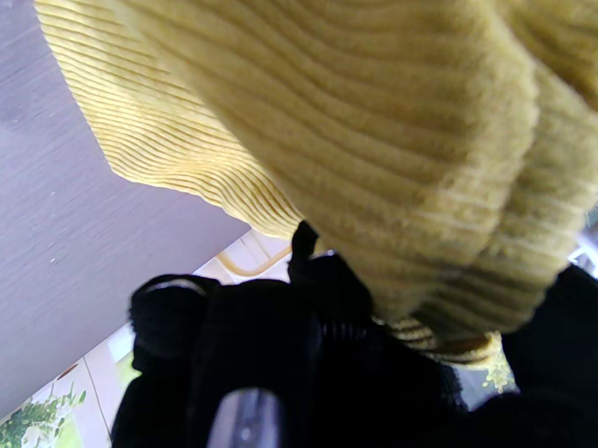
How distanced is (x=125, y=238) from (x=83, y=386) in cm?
28.9

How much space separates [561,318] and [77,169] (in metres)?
0.291

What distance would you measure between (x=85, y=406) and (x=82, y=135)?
429 millimetres

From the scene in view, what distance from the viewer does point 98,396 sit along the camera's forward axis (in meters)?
0.480

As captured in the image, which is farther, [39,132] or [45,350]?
[45,350]

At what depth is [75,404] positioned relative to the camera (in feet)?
1.594

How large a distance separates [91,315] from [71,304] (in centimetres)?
5.4

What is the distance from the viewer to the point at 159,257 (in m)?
0.435

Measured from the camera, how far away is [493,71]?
5.5 centimetres

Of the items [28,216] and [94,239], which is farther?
[94,239]

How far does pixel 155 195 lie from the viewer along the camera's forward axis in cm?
33.4

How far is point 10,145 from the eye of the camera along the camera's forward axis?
0.206 m

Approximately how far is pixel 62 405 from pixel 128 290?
0.215 metres

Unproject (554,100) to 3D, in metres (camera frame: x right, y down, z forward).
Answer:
(0.041, -0.020, 0.054)

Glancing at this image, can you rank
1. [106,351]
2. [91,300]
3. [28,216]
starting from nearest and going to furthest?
[28,216], [91,300], [106,351]

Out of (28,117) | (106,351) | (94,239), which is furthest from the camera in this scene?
(106,351)

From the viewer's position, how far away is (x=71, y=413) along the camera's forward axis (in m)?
0.484

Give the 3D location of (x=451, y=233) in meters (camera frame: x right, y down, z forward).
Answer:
(0.027, 0.002, 0.060)

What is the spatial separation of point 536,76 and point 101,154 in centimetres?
27.5

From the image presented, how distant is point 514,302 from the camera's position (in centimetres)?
6.1

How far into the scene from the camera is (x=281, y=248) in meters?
0.507

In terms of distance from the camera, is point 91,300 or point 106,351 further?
point 106,351

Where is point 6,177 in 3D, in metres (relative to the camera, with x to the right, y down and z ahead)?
(-0.190, -0.031, 0.221)
